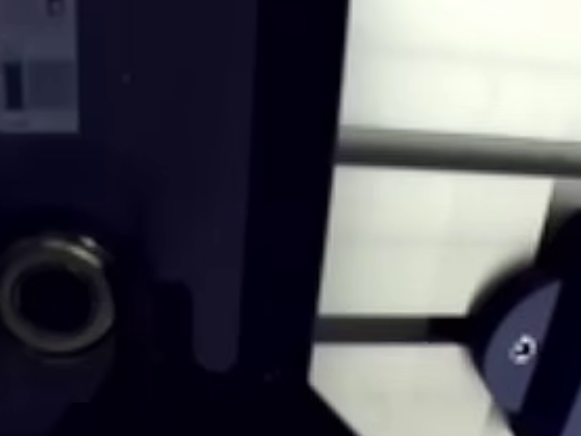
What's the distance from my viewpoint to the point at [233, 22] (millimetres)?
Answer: 159
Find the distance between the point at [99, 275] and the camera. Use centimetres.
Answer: 17
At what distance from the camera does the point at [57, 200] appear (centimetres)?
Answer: 17
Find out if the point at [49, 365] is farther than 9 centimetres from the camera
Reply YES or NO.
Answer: YES
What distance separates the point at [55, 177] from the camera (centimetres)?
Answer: 17
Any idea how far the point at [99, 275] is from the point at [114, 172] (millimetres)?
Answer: 22
